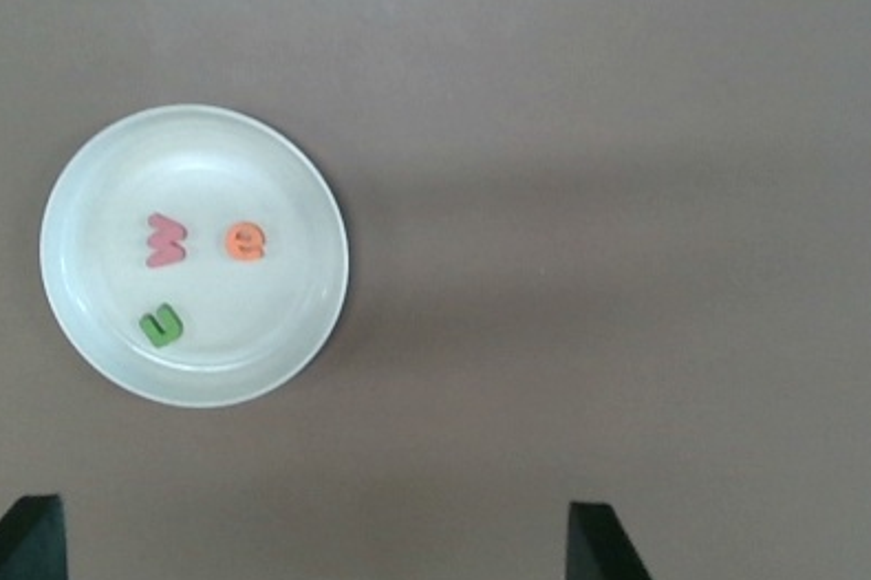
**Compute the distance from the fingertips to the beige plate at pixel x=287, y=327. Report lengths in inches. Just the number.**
16.1

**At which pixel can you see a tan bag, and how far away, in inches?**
Not in this picture

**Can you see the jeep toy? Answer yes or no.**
No

